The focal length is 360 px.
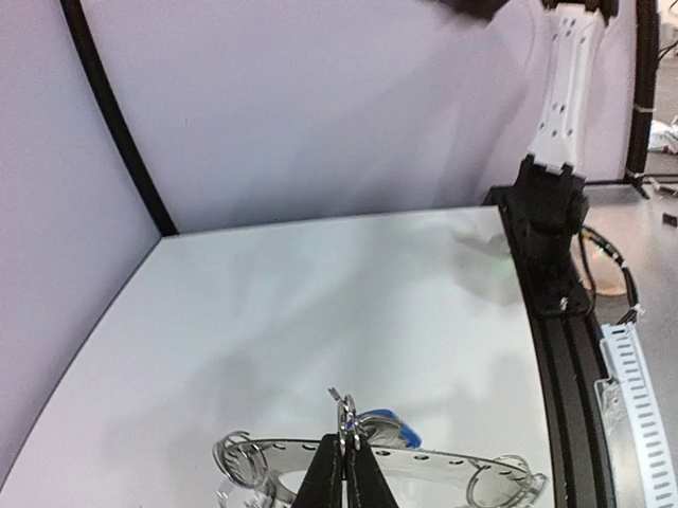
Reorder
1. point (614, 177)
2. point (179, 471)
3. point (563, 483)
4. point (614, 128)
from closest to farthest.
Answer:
point (563, 483)
point (179, 471)
point (614, 128)
point (614, 177)

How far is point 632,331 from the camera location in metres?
0.32

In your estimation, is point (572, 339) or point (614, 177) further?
point (614, 177)

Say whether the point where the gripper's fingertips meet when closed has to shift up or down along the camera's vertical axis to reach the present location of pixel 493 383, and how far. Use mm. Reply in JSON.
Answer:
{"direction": "down", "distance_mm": 79}

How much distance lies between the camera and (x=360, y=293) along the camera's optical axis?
494 millimetres

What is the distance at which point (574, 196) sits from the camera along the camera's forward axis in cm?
32.8

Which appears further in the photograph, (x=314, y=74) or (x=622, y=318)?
(x=314, y=74)

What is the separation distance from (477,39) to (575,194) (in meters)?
0.30

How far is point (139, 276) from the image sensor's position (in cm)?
67.7

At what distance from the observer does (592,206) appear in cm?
50.5

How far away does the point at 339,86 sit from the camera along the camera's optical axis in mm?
554

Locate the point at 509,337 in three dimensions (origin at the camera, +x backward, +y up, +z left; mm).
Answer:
(-376, -93, -203)

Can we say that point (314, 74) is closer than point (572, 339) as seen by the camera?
No

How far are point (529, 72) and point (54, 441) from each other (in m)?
0.92

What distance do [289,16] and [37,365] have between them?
72.1 cm

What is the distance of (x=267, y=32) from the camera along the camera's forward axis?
1.686ft

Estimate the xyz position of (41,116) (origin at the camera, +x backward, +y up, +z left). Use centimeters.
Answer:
(-48.6, 25.4, 53.1)

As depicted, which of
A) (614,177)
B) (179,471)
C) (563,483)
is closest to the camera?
(563,483)

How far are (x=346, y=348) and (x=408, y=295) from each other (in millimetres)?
110

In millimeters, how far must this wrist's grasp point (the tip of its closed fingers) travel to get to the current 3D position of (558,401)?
317

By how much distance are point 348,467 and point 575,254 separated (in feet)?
1.61

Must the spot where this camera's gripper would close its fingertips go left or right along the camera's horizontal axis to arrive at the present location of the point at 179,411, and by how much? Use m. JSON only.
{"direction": "left", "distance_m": 0.191}

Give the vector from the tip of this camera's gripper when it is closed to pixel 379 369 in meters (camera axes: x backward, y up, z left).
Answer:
(-0.297, -0.073, -0.051)

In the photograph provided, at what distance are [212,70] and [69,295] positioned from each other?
490 mm

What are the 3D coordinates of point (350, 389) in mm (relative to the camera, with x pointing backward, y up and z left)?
(-378, -146, -20)

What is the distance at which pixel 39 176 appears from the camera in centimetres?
49.3

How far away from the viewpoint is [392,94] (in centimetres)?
54.6
